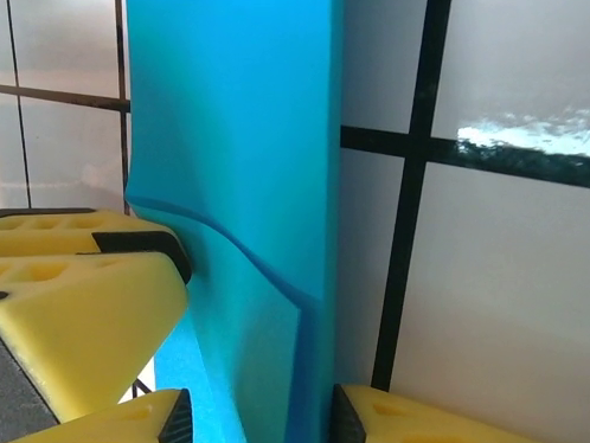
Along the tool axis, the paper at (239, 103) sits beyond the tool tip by 31mm.
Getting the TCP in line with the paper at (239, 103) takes 4mm to the left and 54mm up.
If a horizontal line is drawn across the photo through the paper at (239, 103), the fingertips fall below it.
